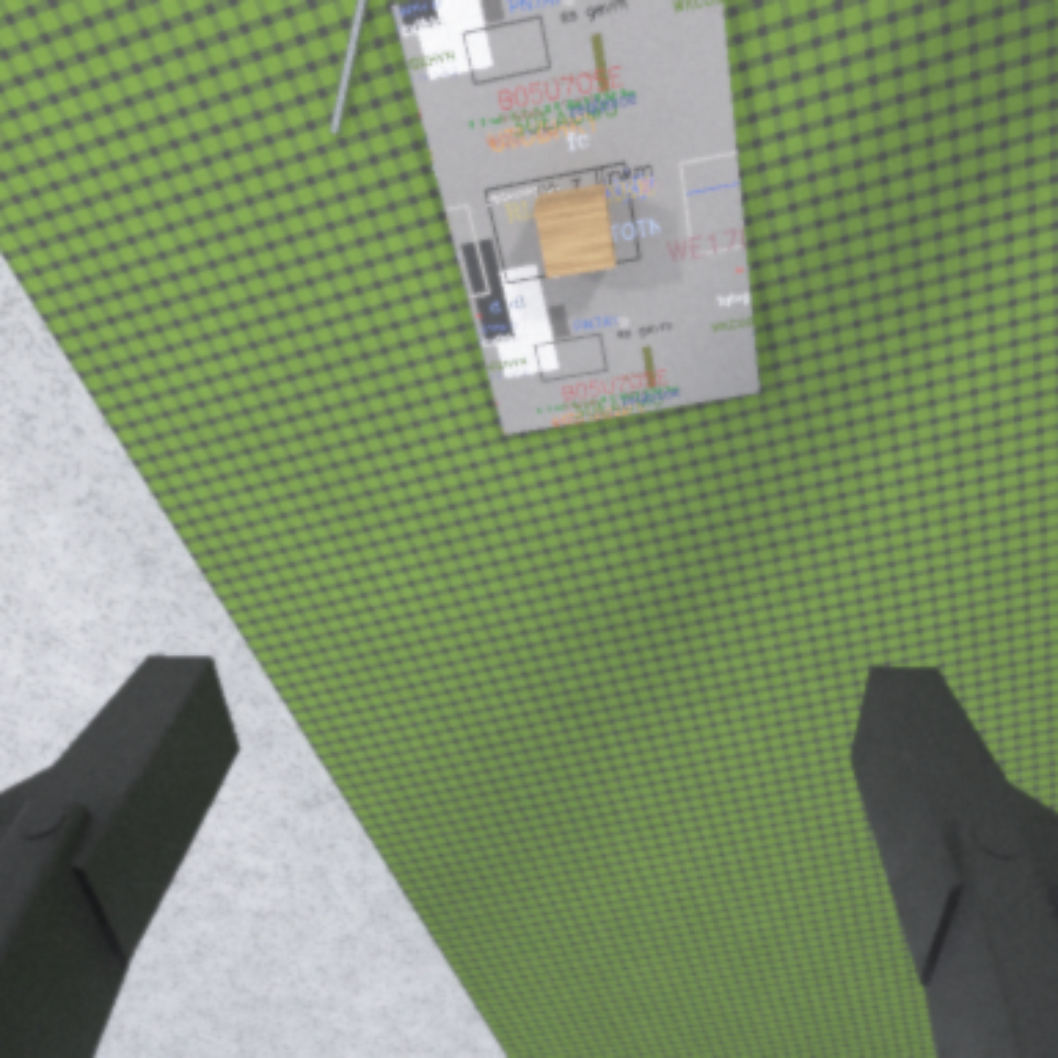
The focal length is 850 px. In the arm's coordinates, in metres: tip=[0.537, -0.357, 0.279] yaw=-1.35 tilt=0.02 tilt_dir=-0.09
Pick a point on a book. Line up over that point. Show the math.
Book: at (571, 128)
Where the gripper would land: (589, 247)
Gap right in the picture ≈ -0.008 m
Gap up in the picture ≈ 0.045 m
Picture right, in the arm's axes = (cos(yaw), sin(yaw)) = (cos(-1.35), sin(-1.35)) = (0.219, -0.976)
Picture up, in the arm's axes = (-sin(yaw), cos(yaw)) = (0.976, 0.219)
Move = gap right × picture right + gap up × picture up = -0.008 × (0.219, -0.976) + 0.045 × (0.976, 0.219) = (0.042, 0.018) m
Target = tip + move = (0.537, -0.357) + (0.042, 0.018) = (0.579, -0.339) m
Distance to move = √(0.042² + 0.018²) = 0.046 m
Lined up before the move (within 0.02 m)? 0.046 ≥ 0.02, so no
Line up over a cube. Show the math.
Cube: at (574, 230)
Where the gripper would land: (589, 247)
Gap right in the picture ≈ -0.006 m
Gap up in the picture ≈ 0.008 m
Picture right, in the arm's axes = (cos(yaw), sin(yaw)) = (cos(-1.35), sin(-1.35)) = (0.219, -0.976)
Picture up, in the arm's axes = (-sin(yaw), cos(yaw)) = (0.976, 0.219)
Move = gap right × picture right + gap up × picture up = -0.006 × (0.219, -0.976) + 0.008 × (0.976, 0.219) = (0.006, 0.008) m
Target = tip + move = (0.537, -0.357) + (0.006, 0.008) = (0.543, -0.349) m
Distance to move = √(0.006² + 0.008²) = 0.010 m
Lined up before the move (within 0.02 m)? 0.010 < 0.02, so yes
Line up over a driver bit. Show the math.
Driver bit: at (348, 64)
Where the gripper would land: (589, 247)
Gap right in the picture ≈ -0.106 m
Gap up in the picture ≈ 0.070 m
Picture right, in the arm's axes = (cos(yaw), sin(yaw)) = (cos(-1.35), sin(-1.35)) = (0.219, -0.976)
Picture up, in the arm's axes = (-sin(yaw), cos(yaw)) = (0.976, 0.219)
Move = gap right × picture right + gap up × picture up = -0.106 × (0.219, -0.976) + 0.070 × (0.976, 0.219) = (0.045, 0.119) m
Target = tip + move = (0.537, -0.357) + (0.045, 0.119) = (0.582, -0.238) m
Distance to move = √(0.045² + 0.119²) = 0.127 m
Lined up before the move (within 0.02 m)? 0.127 ≥ 0.02, so no
